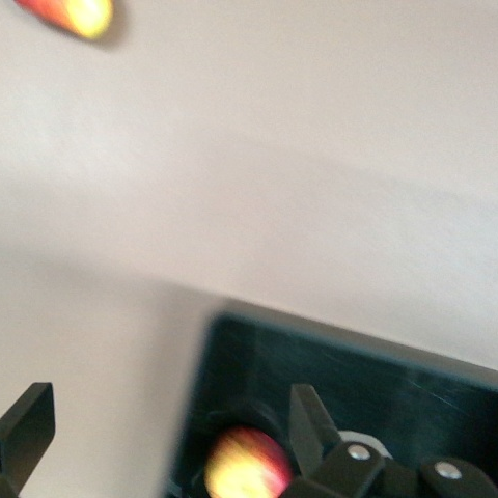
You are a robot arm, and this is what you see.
> I'm trying to aim at the apple — tell me the sideways and up/down shift.
Options: 2 inches right / 5 inches down | 2 inches right / 5 inches up | 2 inches left / 5 inches up | 2 inches left / 5 inches down
2 inches right / 5 inches down
> left or right of the jaws: the box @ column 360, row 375
Options: left | right
right
> how far is the apple in front of gripper along the direction its pointing
Options: 9 inches | 7 inches
7 inches
